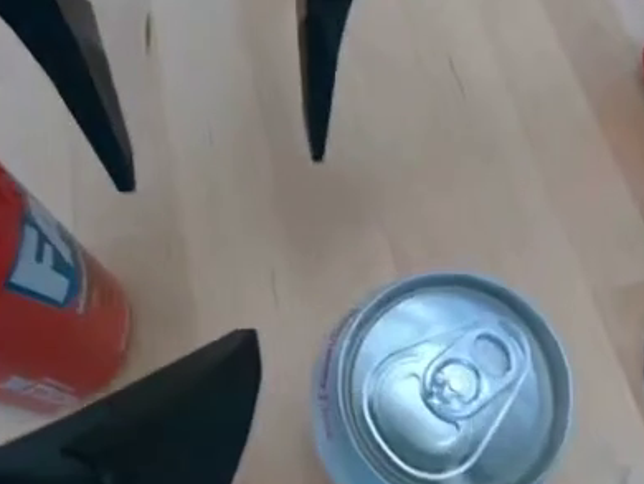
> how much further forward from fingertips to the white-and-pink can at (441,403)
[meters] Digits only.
0.013
